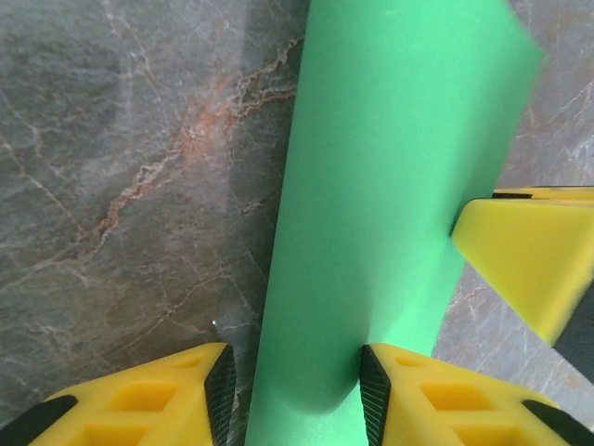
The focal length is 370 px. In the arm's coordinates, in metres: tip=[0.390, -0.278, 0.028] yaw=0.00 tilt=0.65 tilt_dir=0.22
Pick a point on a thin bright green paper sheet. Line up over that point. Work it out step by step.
Thin bright green paper sheet: pixel (415, 85)
Spot straight below the gripper: (297, 359)
Offset right in the image ≈ 0.023 m
Offset up in the image ≈ 0.065 m
Image right, in the arm's axes = (cos(yaw), sin(yaw)) = (cos(0.00), sin(0.00)) = (1.000, 0.000)
Image up, in the arm's axes = (-sin(yaw), cos(yaw)) = (0.000, 1.000)
Move = offset right × image right + offset up × image up = 0.023 × (1.000, 0.000) + 0.065 × (0.000, 1.000) = (0.023, 0.065) m
New position = tip + move = (0.390, -0.278) + (0.023, 0.065) = (0.413, -0.213) m
Length of the move = √(0.023² + 0.065²) = 0.069 m
Lined up already (within 0.02 m)? 0.069 ≥ 0.02, so no
